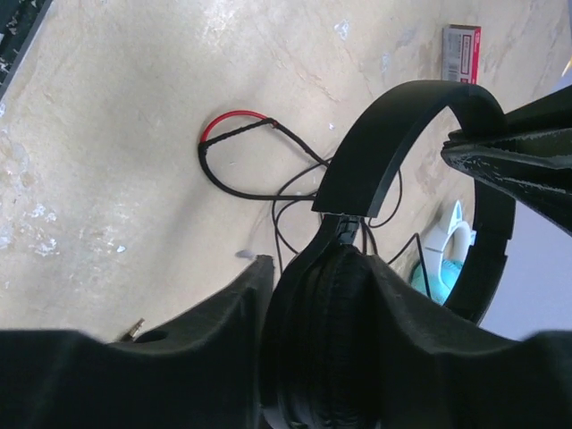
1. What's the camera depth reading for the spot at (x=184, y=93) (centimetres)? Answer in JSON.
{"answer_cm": 27.5}
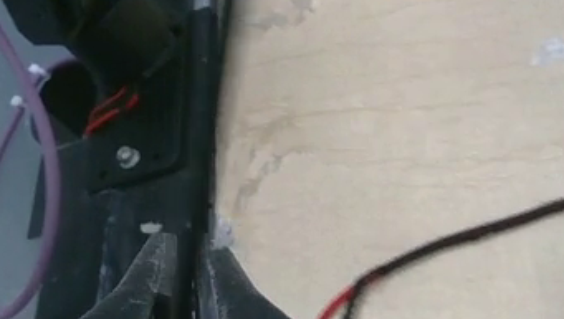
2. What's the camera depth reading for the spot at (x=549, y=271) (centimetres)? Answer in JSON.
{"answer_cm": 29.8}
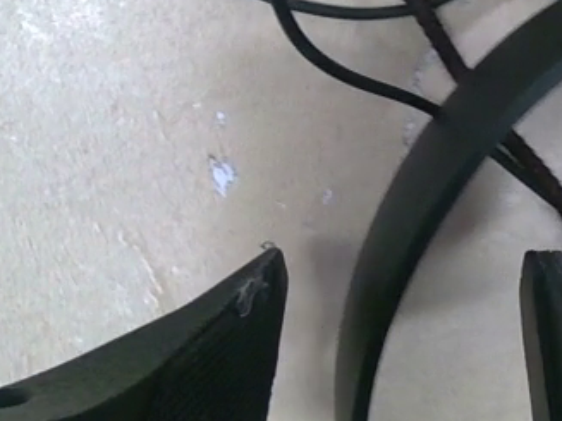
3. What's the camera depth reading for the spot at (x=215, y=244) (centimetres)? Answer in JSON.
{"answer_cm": 17.2}
